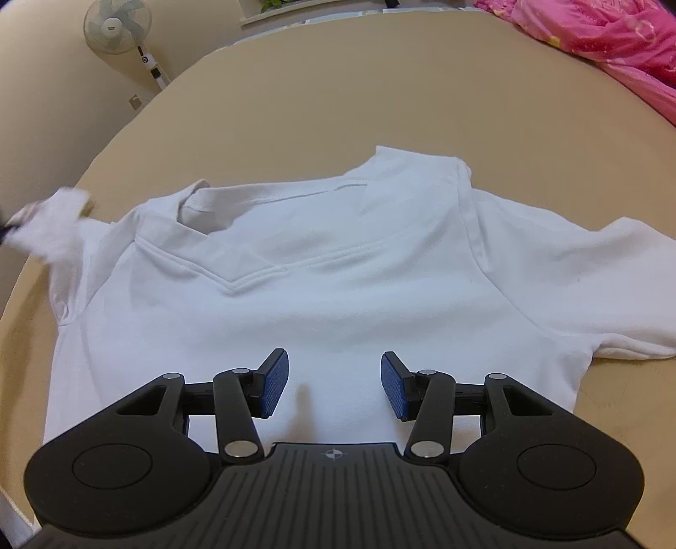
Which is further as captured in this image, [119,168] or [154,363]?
[119,168]

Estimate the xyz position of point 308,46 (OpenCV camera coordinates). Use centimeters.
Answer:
(-7.8, -60.6, 64.3)

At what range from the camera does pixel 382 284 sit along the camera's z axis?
0.205 meters

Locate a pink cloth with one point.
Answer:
(612, 38)

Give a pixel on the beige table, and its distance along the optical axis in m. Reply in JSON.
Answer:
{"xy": [338, 85], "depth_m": 0.434}

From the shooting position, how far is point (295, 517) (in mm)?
41

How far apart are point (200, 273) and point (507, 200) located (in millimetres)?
260

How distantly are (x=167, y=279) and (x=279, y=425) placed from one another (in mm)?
166

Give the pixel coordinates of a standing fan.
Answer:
(116,25)

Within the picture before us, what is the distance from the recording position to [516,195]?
9.39 inches

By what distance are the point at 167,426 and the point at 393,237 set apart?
193 mm

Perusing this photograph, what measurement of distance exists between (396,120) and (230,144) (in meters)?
0.223

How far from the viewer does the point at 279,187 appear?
0.293 m

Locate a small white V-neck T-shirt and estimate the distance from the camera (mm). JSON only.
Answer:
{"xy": [338, 303], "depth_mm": 202}

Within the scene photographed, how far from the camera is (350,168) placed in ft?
0.975

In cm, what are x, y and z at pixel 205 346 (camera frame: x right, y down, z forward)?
(-9.5, 4.4, 20.7)

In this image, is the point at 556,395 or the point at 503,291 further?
the point at 503,291

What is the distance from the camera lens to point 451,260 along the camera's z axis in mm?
204

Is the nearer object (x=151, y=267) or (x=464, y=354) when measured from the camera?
(x=464, y=354)

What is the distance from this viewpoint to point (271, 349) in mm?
197

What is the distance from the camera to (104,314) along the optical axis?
0.827ft
